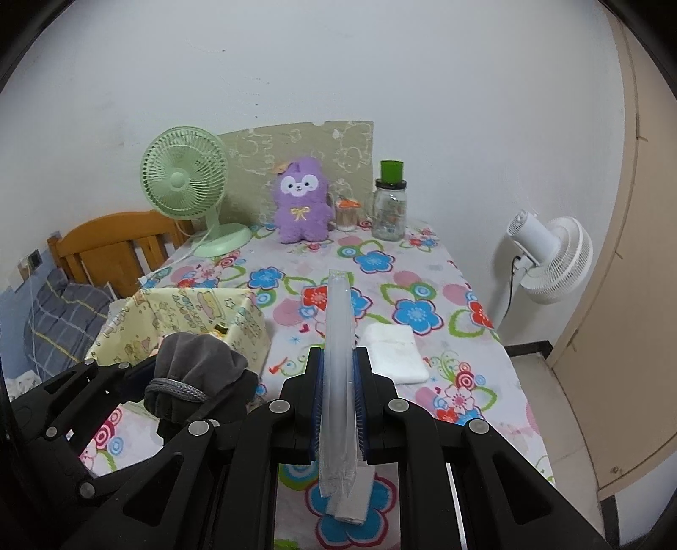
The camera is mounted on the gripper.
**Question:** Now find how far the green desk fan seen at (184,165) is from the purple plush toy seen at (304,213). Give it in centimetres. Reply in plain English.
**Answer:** About 29.6cm.

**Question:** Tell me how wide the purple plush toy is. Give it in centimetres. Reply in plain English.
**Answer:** It measures about 12.7cm.

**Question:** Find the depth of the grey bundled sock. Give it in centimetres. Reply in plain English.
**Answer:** It's roughly 10.8cm from the lens.

